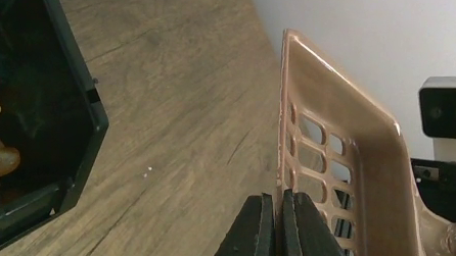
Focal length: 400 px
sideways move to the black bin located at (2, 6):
Left 14.5 cm
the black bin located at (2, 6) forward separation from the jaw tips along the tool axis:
13.2 cm
